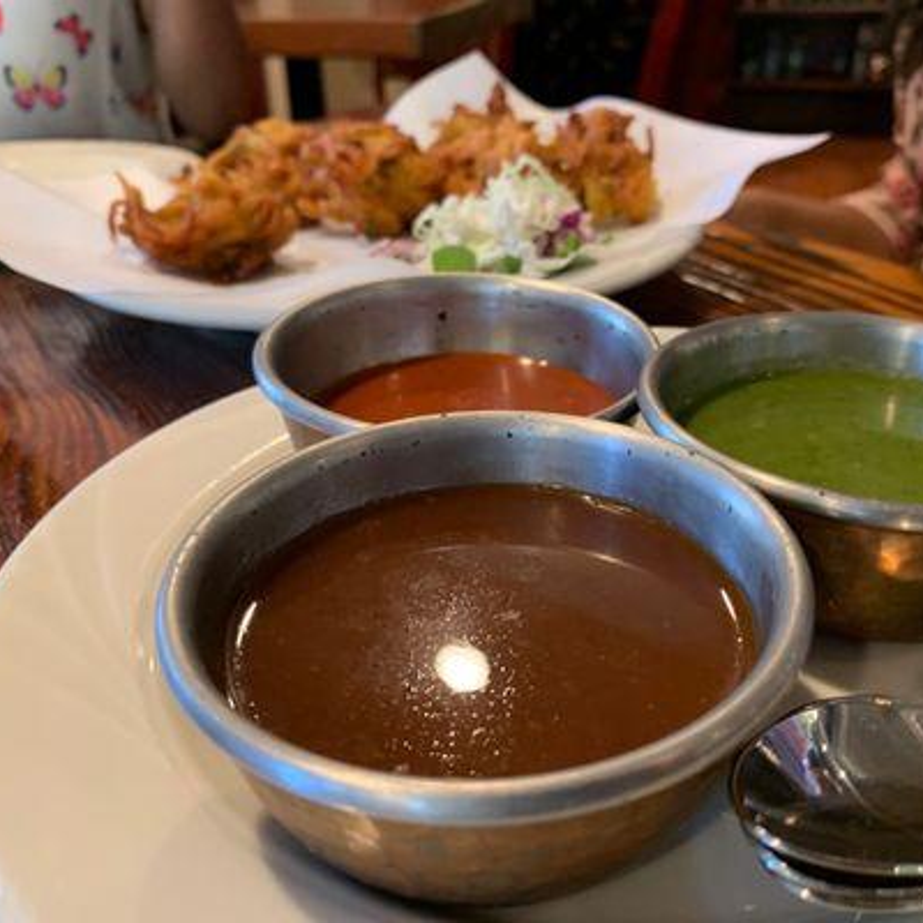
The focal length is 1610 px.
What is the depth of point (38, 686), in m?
0.24
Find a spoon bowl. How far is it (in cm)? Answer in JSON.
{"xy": [887, 788], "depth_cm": 23.2}
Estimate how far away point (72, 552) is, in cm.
26.7
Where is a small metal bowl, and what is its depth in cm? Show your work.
Position in the image: (520, 806)
Opposite edges: (169, 681), (811, 631)
Size in pixels = √((811 - 169)² + (681 - 631)²) = 644 px
Actual size ≈ 8.6 cm
Distance from the camera = focal length × actual size / size in pixels = 1610 × 8.6 / 644 = 21.5 cm
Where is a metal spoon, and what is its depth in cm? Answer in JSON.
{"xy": [894, 887], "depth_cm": 21.8}
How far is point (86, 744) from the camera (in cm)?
23.4
